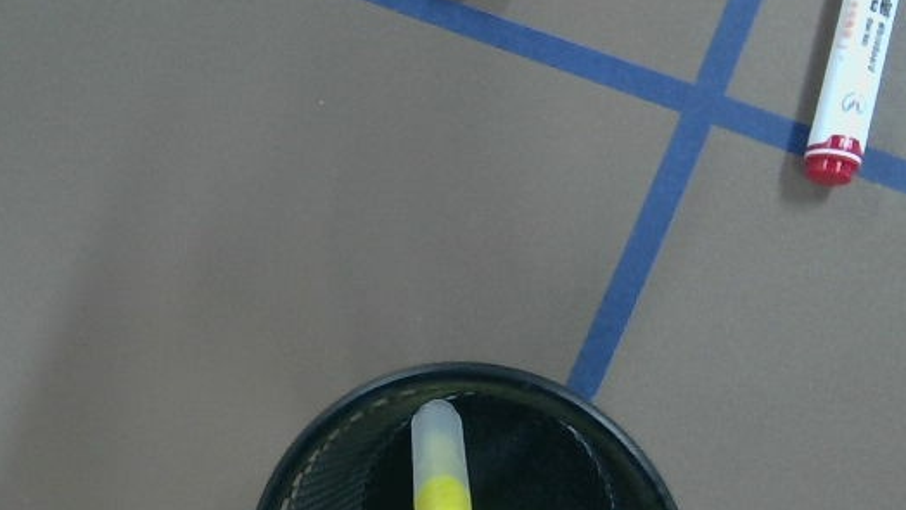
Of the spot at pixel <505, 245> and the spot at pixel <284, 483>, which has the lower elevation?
The spot at pixel <505, 245>
